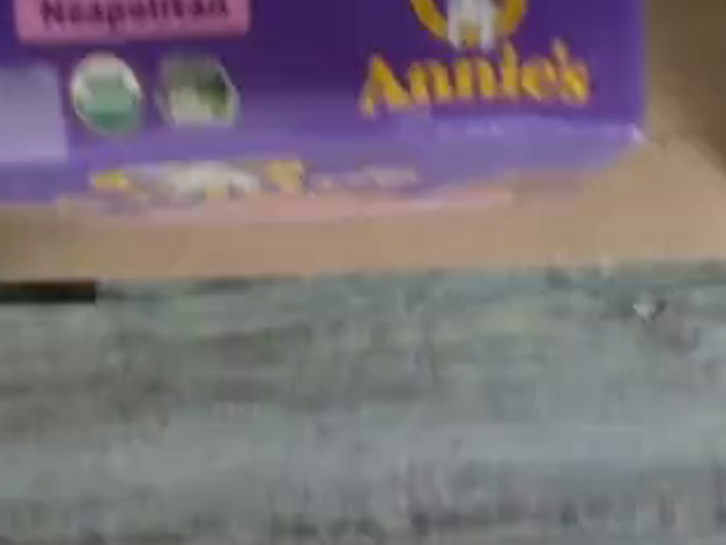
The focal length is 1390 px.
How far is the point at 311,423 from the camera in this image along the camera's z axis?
1.526ft

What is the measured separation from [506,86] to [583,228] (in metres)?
0.204

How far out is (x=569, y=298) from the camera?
45.7cm

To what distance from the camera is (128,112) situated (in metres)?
0.194

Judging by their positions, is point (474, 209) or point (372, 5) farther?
point (474, 209)

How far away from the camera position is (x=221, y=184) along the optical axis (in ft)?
0.791

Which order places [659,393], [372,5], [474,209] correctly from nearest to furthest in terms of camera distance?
[372,5] → [474,209] → [659,393]

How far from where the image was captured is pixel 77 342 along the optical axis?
0.476 metres

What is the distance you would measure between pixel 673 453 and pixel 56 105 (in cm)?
30.4

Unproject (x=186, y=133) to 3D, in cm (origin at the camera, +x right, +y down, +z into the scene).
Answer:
(-2.4, -1.9, 19.4)

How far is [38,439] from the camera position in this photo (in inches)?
18.73

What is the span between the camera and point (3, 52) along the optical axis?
0.641 feet

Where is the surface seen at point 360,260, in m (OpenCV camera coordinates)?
(-0.001, -0.003, 0.397)

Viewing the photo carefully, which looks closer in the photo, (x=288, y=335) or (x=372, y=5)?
(x=372, y=5)

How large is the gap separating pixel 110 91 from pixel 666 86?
0.734 ft

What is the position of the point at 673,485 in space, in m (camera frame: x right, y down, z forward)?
(0.102, 0.070, 0.450)

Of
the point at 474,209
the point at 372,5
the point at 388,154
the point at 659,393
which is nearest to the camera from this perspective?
the point at 372,5

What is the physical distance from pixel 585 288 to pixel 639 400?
0.133 feet

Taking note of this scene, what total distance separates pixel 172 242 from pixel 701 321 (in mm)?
174

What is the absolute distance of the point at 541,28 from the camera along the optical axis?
0.621ft

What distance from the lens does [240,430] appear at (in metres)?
0.468

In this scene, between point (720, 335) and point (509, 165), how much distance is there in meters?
0.229
